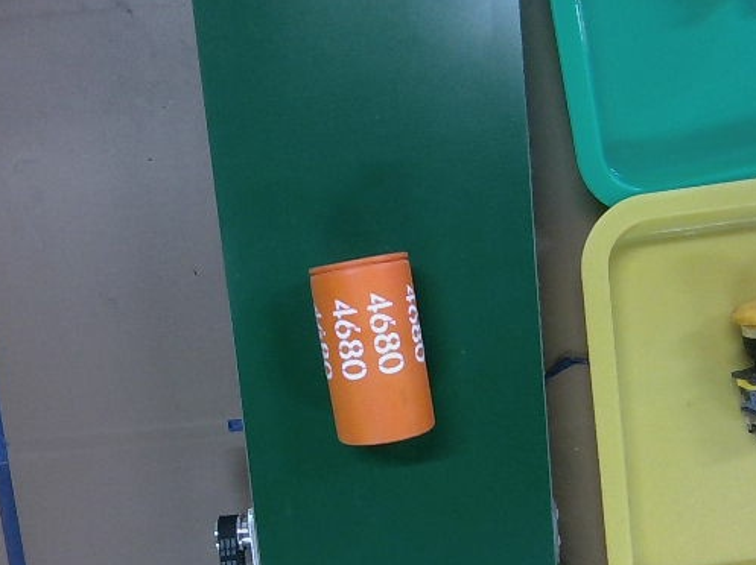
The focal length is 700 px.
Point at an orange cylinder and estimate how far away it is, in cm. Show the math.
Location: (367, 309)
Edge pixels: (358, 258), (387, 443)
Size in pixels = √((387 - 358)² + (443 - 258)²) = 187 px
Actual size ≈ 8.3 cm
Distance = focal length × actual size / size in pixels = 700 × 8.3 / 187 = 31.1 cm
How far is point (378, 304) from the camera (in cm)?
30.5
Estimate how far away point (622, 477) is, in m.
0.39
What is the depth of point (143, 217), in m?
0.40
